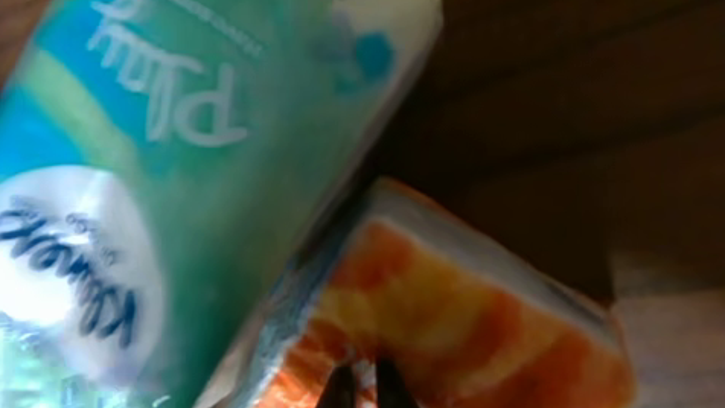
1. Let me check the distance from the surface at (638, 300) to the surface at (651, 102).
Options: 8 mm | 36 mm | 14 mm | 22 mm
36 mm
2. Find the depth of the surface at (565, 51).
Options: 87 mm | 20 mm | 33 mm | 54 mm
87 mm
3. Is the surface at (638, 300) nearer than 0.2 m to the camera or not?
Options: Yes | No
Yes
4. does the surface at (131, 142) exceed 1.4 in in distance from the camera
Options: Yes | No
Yes
